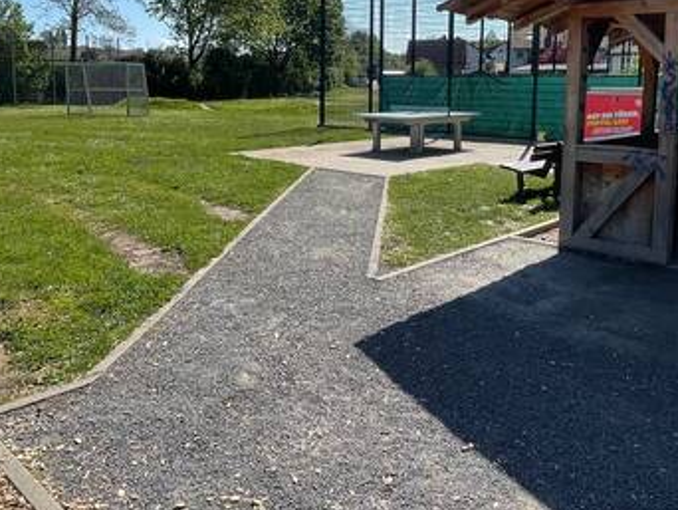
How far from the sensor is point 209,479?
3.11 m

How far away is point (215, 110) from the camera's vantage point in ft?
92.7

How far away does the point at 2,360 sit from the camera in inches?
165

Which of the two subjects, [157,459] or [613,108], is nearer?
[157,459]

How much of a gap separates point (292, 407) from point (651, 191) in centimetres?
434

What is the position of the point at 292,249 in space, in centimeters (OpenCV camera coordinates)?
(-46, -10, 666)

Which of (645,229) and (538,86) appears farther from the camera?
(538,86)

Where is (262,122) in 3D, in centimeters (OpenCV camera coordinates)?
(-249, -442, 2149)

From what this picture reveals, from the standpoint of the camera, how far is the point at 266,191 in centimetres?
934

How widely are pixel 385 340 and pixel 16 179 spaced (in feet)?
23.9

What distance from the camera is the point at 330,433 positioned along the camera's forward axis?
137 inches

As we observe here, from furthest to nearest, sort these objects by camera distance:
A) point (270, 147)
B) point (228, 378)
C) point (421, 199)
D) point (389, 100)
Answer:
1. point (389, 100)
2. point (270, 147)
3. point (421, 199)
4. point (228, 378)

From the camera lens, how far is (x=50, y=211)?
7.73 metres

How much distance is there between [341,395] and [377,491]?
33.8 inches

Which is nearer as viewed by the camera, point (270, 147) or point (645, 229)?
point (645, 229)

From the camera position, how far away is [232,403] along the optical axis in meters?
3.76

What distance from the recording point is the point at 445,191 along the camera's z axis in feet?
31.5

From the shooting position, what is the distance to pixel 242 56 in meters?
36.4

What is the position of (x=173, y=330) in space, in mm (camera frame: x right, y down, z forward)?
(-1126, 481, 4696)

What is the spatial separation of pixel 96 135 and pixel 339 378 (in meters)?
13.6

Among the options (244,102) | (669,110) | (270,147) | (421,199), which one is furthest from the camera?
(244,102)

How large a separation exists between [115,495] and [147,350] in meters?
1.49

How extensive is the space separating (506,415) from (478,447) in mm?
355
